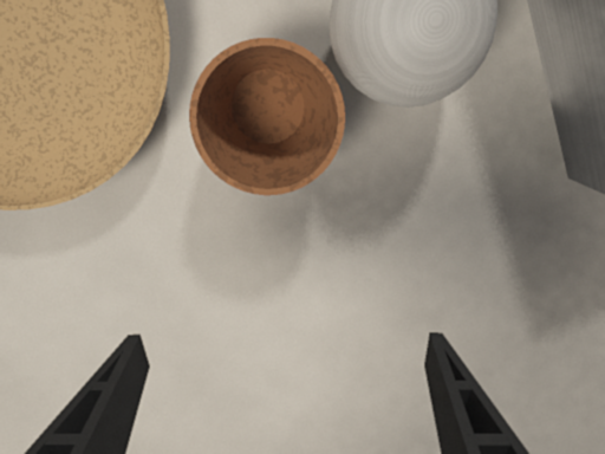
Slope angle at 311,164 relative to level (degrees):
82
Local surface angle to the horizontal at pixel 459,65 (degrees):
37
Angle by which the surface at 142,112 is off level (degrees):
44
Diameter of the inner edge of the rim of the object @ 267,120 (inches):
2
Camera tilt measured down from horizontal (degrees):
70
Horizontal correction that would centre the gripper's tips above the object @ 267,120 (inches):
2
